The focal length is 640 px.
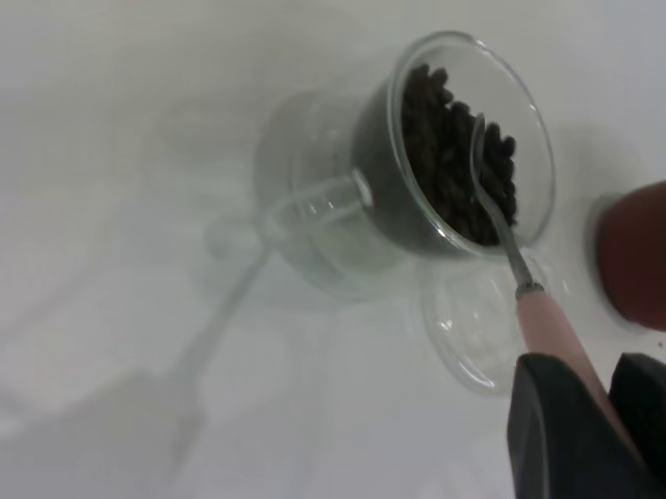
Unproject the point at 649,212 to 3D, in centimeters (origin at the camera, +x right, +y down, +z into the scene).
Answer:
(17.7, -2.6, 36.8)

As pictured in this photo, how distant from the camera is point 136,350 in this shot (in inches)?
9.17

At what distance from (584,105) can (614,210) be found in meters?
0.078

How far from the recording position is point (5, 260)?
8.45 inches

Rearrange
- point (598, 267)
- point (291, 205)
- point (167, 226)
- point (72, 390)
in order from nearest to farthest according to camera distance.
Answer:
point (72, 390)
point (167, 226)
point (291, 205)
point (598, 267)

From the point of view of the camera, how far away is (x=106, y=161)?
0.241 metres

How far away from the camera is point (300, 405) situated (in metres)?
0.266

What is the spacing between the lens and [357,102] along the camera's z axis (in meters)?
0.317

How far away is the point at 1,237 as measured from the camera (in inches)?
8.47

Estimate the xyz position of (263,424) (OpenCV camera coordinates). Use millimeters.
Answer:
(-30, 67, 255)

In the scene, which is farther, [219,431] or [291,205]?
[291,205]

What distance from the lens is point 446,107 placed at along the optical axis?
0.255m

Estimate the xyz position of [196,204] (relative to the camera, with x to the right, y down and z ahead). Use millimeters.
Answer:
(-58, -21, 258)

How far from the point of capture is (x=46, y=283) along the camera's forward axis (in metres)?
0.220

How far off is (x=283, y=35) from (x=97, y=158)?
11.1 centimetres

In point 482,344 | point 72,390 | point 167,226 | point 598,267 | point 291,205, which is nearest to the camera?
point 72,390

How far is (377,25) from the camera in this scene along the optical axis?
337 mm

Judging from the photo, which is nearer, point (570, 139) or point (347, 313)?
point (347, 313)

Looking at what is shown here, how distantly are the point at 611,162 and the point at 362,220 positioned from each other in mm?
241

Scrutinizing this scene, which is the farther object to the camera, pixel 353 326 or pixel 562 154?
pixel 562 154

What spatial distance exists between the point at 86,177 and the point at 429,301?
0.550 feet

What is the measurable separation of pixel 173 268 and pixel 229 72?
9.3 centimetres

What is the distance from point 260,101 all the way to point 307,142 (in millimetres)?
28
